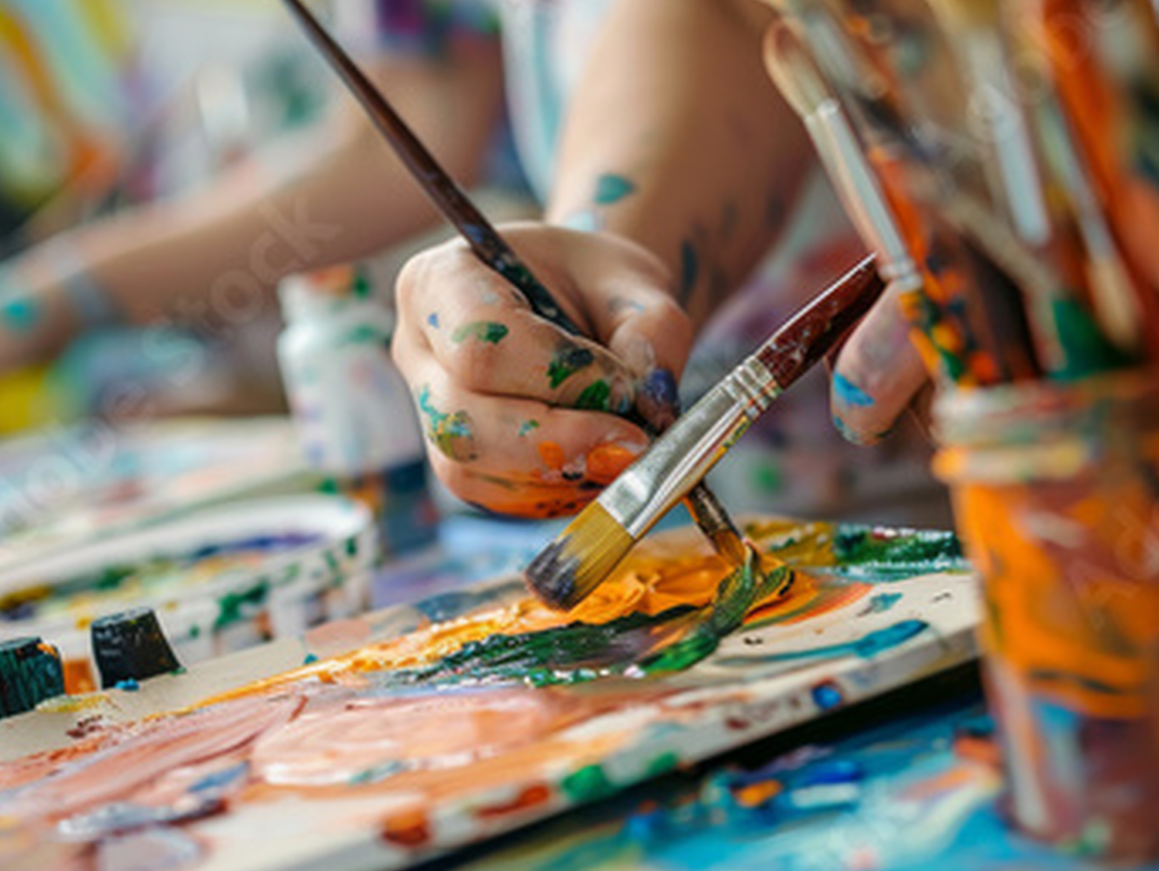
distance from the paintbrush seen at 696,442 to the glass jar of paint seen at 1123,615 (inches)	7.6
distance camera to the glass jar of paint seen at 1123,615 (inches)	17.8
the paintbrush seen at 696,442 distance from lens (inches)	24.6
